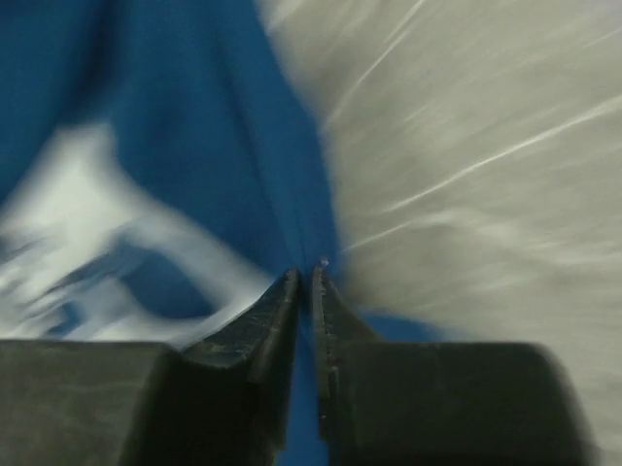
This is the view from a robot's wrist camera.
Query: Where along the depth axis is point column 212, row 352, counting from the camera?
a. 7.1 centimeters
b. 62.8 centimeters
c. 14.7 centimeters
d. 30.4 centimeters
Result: a
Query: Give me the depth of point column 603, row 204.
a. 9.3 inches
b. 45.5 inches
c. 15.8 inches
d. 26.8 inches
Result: c
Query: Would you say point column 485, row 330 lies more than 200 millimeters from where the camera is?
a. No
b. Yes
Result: b
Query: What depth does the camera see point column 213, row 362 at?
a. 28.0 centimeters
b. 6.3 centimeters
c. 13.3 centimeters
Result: b
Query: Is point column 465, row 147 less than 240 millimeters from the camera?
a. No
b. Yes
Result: a
